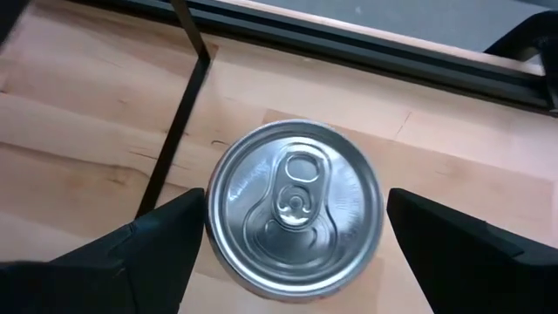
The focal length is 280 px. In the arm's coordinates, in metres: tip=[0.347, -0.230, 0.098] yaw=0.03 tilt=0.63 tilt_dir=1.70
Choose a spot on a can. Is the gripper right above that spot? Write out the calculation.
Can: pixel (295, 215)
Spot straight below the gripper: (304, 202)
Offset right in the image ≈ -0.003 m
Offset up in the image ≈ -0.006 m
Image right, in the arm's axes = (cos(yaw), sin(yaw)) = (cos(0.03), sin(0.03)) = (1.000, 0.030)
Image up, in the arm's axes = (-sin(yaw), cos(yaw)) = (-0.030, 1.000)
Move = offset right × image right + offset up × image up = -0.003 × (1.000, 0.030) + (-0.006) × (-0.030, 1.000) = (-0.003, -0.006) m
Target = tip + move = (0.347, -0.230) + (-0.003, -0.006) = (0.344, -0.236) m
Length of the move = √((-0.003)² + (-0.006)²) = 0.007 m
Lined up (within 0.02 m)? 0.007 < 0.02, so yes
